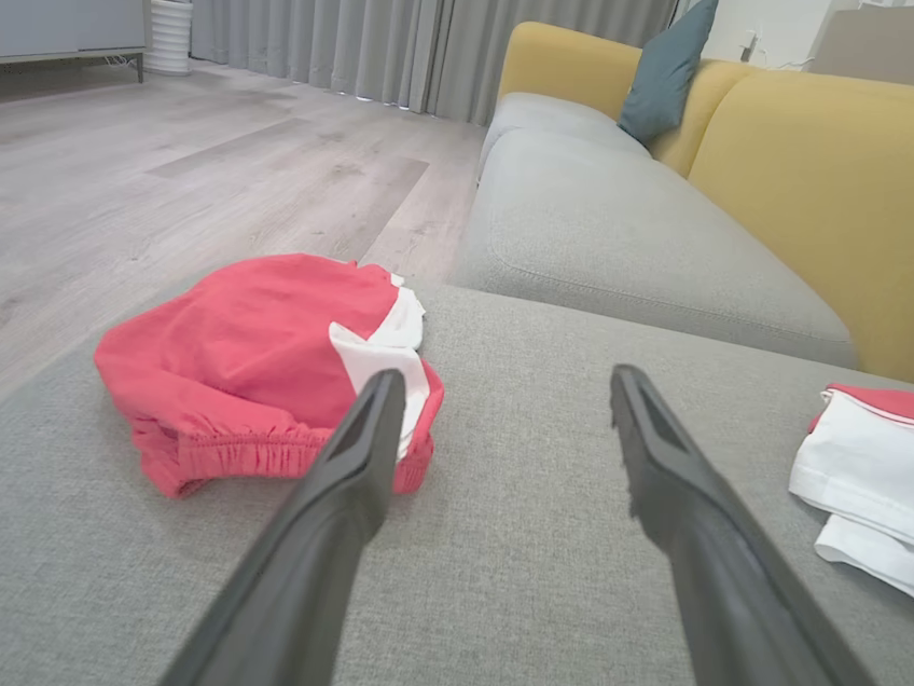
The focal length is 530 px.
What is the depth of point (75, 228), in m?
1.166
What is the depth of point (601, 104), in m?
2.654
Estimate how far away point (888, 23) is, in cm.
132.3
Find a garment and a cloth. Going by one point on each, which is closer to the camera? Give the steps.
Garment: pixel (238, 370), depth ≈ 25.0 cm
Cloth: pixel (904, 448), depth ≈ 29.6 cm
Depths: 25.0 < 29.6
Closer: garment
